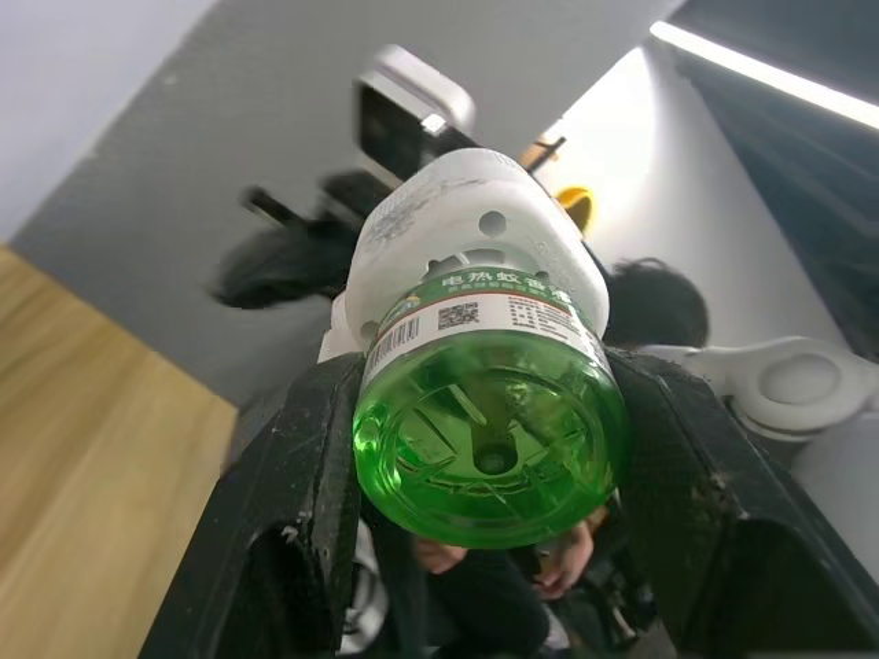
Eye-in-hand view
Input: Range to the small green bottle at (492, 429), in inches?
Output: The small green bottle at (492, 429) sits about 3.3 inches away.
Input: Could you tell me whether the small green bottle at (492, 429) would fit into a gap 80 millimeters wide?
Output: yep
